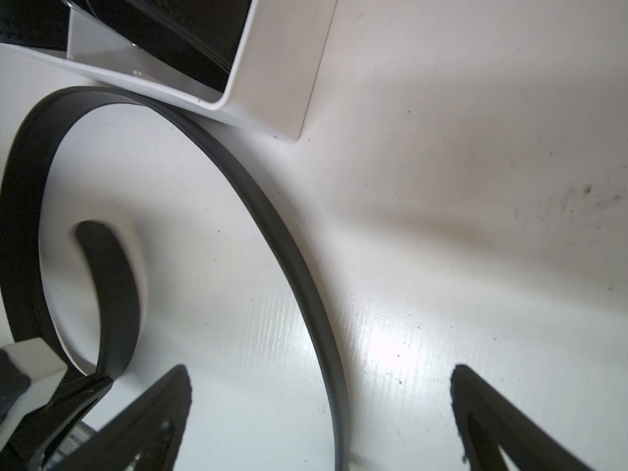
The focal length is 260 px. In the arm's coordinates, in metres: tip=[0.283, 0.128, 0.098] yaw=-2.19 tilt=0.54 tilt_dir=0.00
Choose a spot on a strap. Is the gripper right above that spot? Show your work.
Strap: pixel (54, 115)
Going straight down, the gripper lands at: (360, 306)
Offset right in the image: about -0.306 m
Offset up in the image: about 0.152 m
Image right, in the arm's axes = (cos(yaw), sin(yaw)) = (cos(-2.19), sin(-2.19)) = (-0.580, -0.814)
Image up, in the arm's axes = (-sin(yaw), cos(yaw)) = (0.814, -0.580)
Move = offset right * image right + offset up * image up = -0.306 * (-0.580, -0.814) + 0.152 * (0.814, -0.580) = (0.301, 0.161) m
Goal = tip + move = (0.283, 0.128) + (0.301, 0.161) = (0.584, 0.289) m
Length of the move = sqrt(0.301^2 + 0.161^2) = 0.341 m
Lined up (within 0.02 m)? 0.341 >= 0.02, so no
